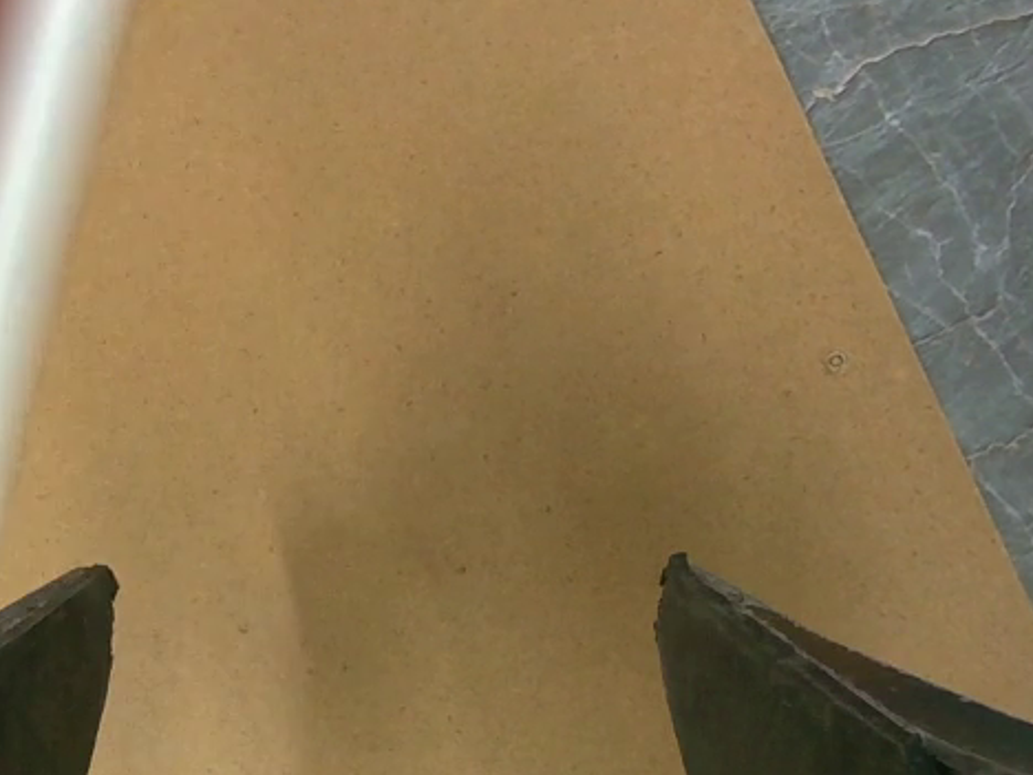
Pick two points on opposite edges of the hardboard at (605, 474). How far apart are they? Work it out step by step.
Actual size ≈ 19.3 cm
Edges: (12, 474), (967, 474)
Size in pixels = 967 - 12 = 955 px
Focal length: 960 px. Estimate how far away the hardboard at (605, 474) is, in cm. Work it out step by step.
Distance from the camera = focal length · actual size / size in pixels = 960 · 19.3 / 955 = 19.4 cm
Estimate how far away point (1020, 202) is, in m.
0.175
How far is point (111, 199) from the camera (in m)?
0.216
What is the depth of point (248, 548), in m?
0.199
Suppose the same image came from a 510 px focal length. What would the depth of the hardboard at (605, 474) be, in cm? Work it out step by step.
Distance from the camera = focal length · actual size / size in pixels = 510 · 19.3 / 955 = 10.3 cm
